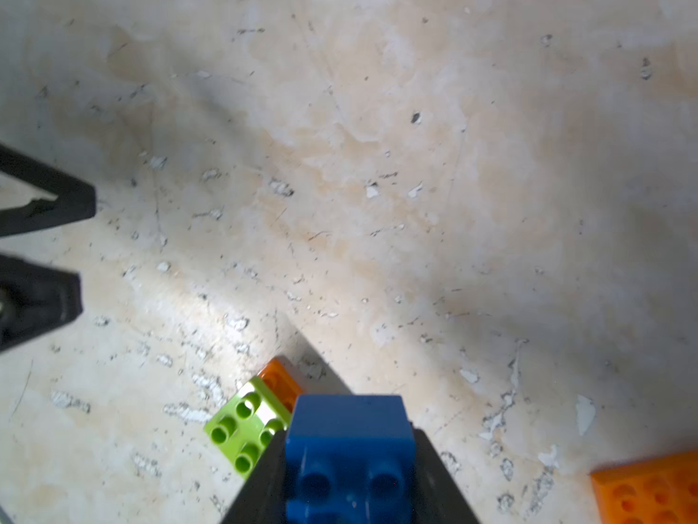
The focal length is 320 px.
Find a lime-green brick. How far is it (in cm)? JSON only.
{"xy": [248, 419], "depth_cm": 14.5}
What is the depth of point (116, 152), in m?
0.193
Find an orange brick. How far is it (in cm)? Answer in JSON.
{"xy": [673, 496], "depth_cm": 15.8}
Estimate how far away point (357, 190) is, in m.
0.180
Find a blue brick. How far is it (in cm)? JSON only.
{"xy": [349, 441], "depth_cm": 7.3}
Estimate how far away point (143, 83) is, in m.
0.192
